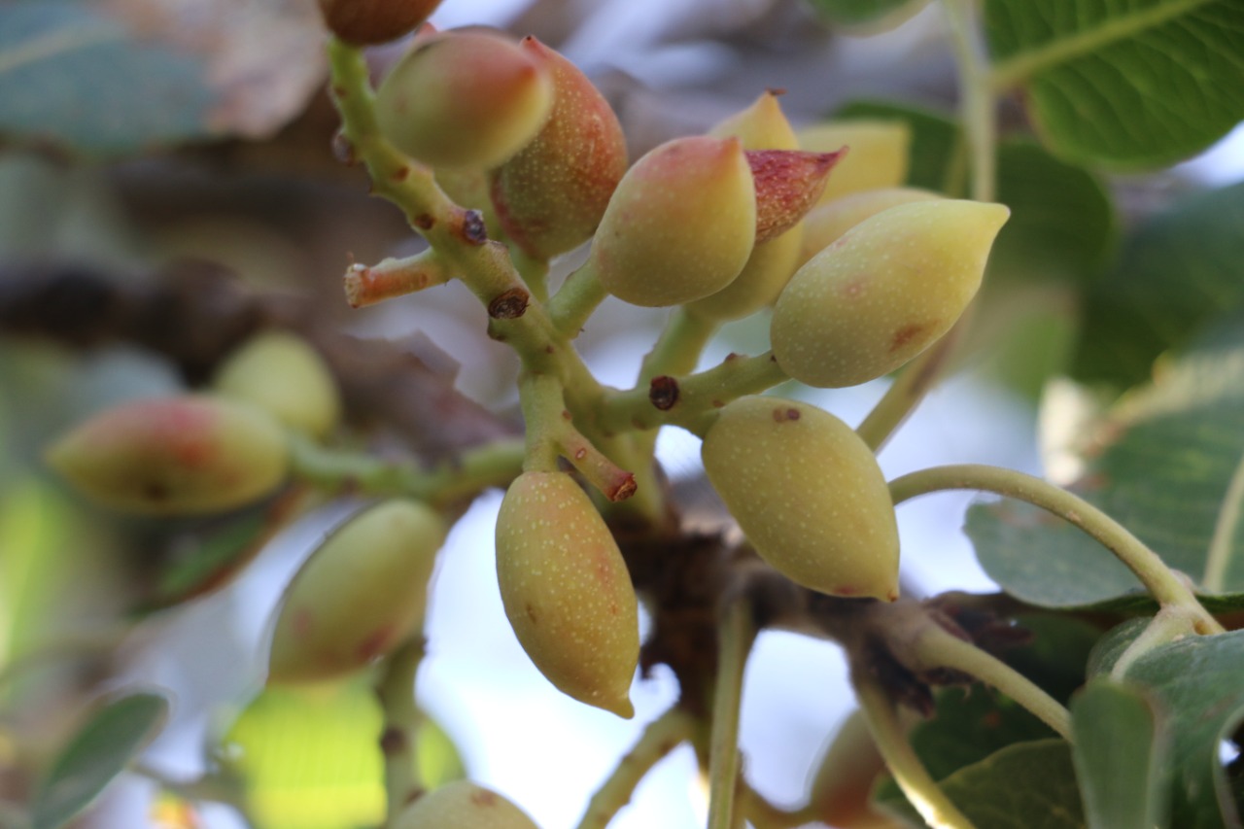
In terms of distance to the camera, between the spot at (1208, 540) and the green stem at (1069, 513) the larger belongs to the spot at (1208, 540).
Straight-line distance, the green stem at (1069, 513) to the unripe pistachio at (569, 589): 4.7 cm.
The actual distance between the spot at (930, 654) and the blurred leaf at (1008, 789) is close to 1.5 cm.
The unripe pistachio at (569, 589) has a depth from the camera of 15.2 cm.
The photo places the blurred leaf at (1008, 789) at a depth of 16.9 cm.
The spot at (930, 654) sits 17.3 cm from the camera.
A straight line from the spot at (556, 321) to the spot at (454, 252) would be 1.4 cm long.
